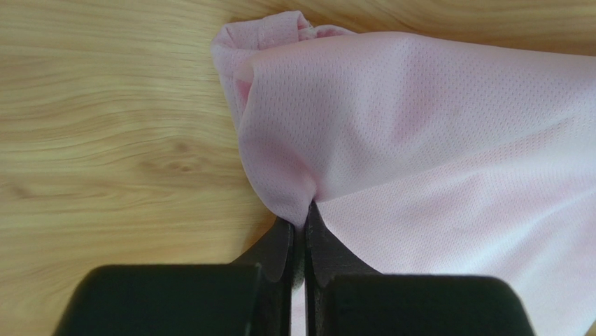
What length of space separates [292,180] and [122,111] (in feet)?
0.250

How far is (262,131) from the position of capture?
0.372ft

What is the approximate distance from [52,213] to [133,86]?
0.269 ft

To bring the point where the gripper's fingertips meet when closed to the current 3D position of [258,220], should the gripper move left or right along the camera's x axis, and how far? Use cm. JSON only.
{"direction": "left", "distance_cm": 2.3}

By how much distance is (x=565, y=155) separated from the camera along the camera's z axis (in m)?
0.153

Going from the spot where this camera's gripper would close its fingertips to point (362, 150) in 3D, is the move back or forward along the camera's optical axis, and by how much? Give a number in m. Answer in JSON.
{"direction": "back", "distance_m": 0.024}

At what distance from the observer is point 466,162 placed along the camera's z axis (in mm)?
150

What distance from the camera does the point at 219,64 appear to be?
113 millimetres

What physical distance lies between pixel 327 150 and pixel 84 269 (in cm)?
15.5

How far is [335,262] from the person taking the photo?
0.255 ft

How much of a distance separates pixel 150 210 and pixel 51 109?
6.0 cm

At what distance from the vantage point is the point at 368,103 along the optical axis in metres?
0.115

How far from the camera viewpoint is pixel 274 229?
0.105 metres

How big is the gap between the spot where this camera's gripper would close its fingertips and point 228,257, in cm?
6.0

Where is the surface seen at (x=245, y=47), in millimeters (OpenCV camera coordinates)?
(-22, -46, 113)

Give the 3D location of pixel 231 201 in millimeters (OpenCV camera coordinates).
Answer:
(-37, 16, 156)

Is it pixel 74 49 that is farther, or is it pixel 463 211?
pixel 463 211

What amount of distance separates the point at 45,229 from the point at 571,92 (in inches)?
9.81

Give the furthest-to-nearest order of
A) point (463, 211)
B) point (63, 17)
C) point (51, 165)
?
point (463, 211), point (51, 165), point (63, 17)

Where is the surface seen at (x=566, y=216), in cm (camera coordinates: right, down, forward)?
(16.0, 2.8, 18.0)

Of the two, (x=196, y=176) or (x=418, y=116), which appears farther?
(x=196, y=176)

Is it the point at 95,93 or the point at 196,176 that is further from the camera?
the point at 196,176

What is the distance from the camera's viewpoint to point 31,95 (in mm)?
117

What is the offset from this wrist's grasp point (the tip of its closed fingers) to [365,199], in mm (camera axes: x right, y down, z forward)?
(34, -3, 10)

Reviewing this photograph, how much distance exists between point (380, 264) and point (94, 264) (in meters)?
0.164

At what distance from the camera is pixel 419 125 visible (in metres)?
0.123

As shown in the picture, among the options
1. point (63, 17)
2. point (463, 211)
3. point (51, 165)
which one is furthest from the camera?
point (463, 211)
